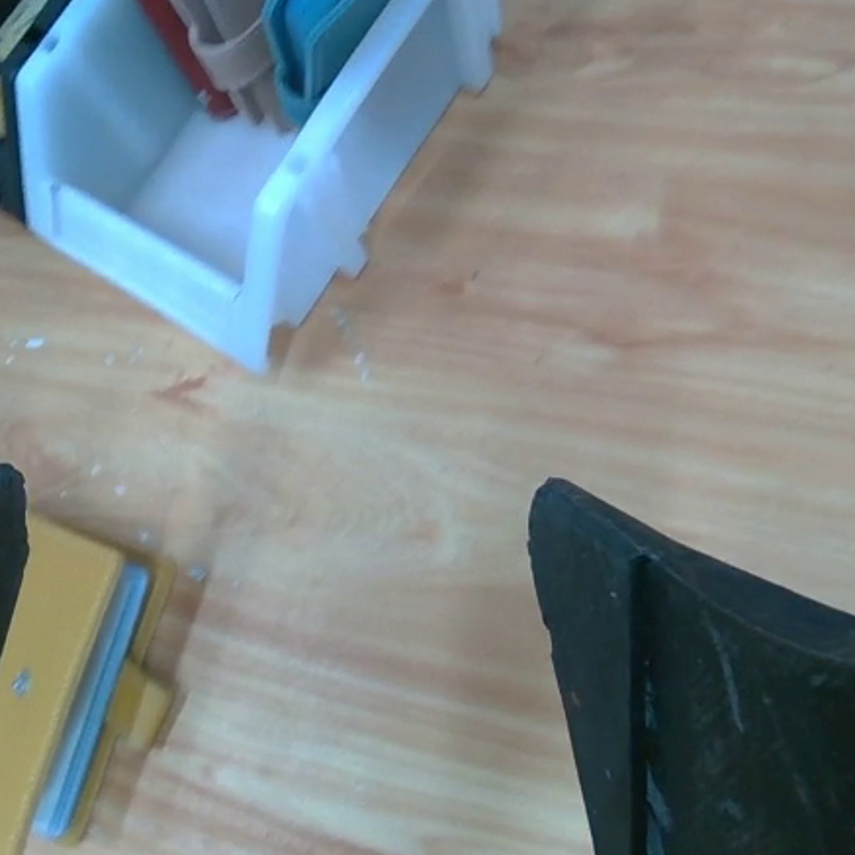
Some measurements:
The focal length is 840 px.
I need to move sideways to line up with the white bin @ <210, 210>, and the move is 1.4 in left.
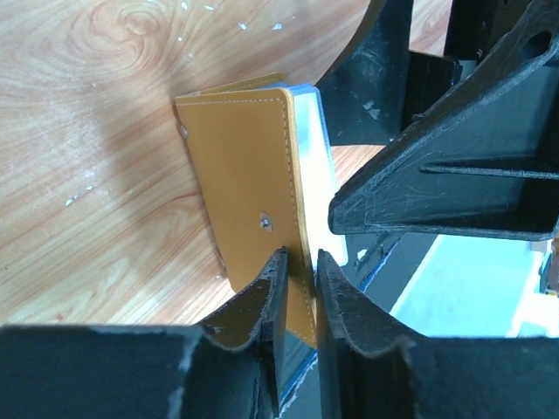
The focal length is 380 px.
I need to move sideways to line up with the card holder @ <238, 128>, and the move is 1.0 in left.
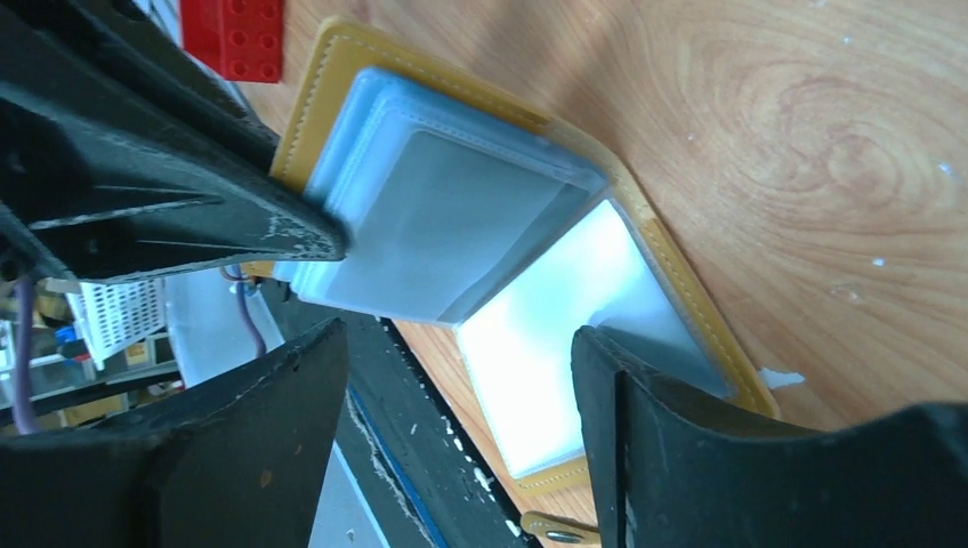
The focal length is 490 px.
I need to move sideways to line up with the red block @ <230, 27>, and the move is 5.2 in left.
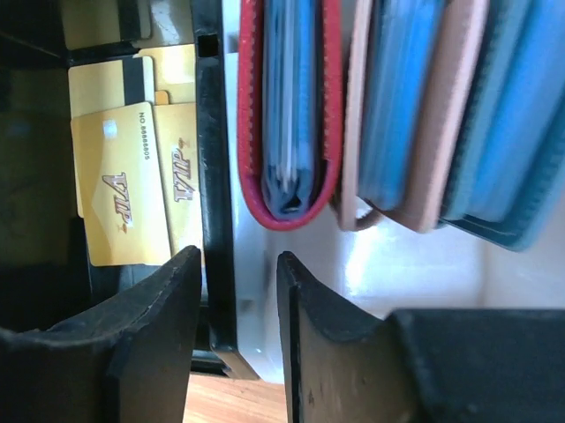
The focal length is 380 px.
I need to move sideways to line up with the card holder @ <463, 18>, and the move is 1.9 in right.
